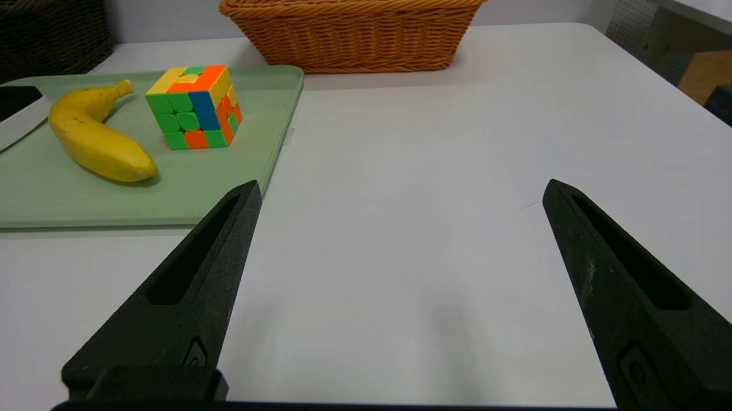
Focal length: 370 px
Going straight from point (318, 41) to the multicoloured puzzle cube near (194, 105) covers 177 mm.
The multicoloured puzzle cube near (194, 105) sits 308 mm from the camera.
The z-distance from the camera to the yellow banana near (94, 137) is 295 mm.
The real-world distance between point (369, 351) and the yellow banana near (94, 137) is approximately 278 mm.
